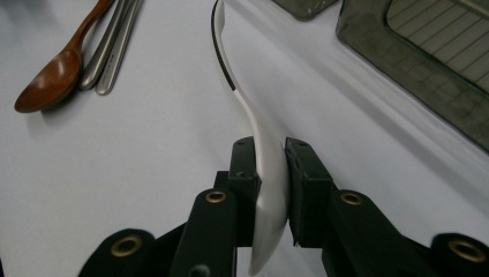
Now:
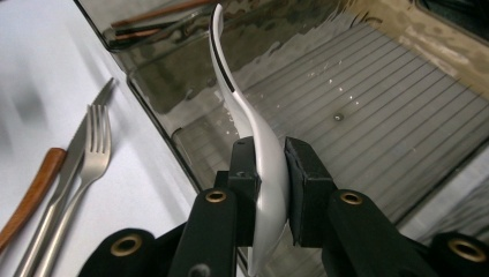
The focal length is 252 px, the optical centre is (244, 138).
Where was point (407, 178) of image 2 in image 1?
out of view
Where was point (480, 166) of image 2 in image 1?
out of view
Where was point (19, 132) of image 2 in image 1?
out of view
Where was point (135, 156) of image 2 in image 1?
out of view
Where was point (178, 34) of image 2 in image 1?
out of view
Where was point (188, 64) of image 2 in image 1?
out of view
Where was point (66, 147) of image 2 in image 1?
out of view
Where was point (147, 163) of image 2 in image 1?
out of view
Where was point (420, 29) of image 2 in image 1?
out of view
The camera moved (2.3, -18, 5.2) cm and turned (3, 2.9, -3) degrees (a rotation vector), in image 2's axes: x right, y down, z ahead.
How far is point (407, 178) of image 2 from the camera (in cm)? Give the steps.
Same point in image 1: out of view, so can't triangulate
Depth: about 18.2 cm
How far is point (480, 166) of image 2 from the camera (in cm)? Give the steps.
Same point in image 1: out of view, so can't triangulate
Depth: about 18.2 cm
